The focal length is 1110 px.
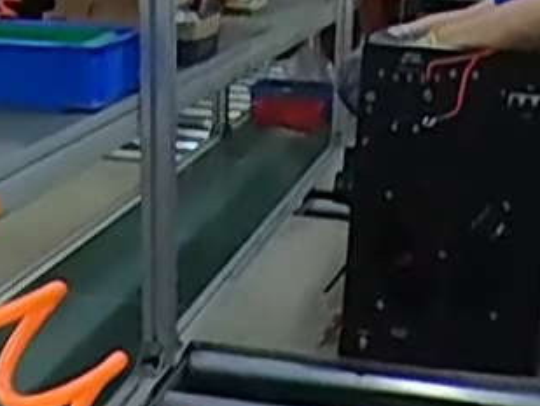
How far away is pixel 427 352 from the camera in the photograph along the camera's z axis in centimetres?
148.5

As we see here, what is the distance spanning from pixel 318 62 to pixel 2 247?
3.389 ft

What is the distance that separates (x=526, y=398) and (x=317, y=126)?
1.176m

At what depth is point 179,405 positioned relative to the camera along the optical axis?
143.4 cm

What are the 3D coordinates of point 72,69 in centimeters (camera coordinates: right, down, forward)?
(-22.6, -15.3, 127.3)

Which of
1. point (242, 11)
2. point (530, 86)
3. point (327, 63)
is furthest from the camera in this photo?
point (327, 63)

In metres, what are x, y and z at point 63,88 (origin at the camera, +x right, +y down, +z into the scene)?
(-0.242, -0.135, 1.305)

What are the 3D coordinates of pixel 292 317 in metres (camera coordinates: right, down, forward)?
(0.032, 0.159, 1.543)

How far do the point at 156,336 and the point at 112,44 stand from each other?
41.4 cm

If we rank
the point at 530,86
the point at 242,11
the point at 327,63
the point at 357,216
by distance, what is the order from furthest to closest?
the point at 327,63 → the point at 242,11 → the point at 357,216 → the point at 530,86

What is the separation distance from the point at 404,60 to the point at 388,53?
3.4 cm

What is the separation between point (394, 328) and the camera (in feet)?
4.845

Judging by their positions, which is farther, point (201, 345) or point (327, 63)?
point (327, 63)

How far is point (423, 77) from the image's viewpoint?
4.290 ft

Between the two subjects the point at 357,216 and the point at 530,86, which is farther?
the point at 357,216

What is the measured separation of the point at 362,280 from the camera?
1.476 meters

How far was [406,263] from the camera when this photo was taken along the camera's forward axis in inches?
56.65

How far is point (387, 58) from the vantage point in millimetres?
1364

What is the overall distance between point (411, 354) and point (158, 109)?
0.468 m

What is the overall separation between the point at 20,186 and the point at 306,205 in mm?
586

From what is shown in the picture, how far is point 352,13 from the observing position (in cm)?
227.7

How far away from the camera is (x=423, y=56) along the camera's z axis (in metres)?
1.304

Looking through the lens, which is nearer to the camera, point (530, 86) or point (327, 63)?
point (530, 86)
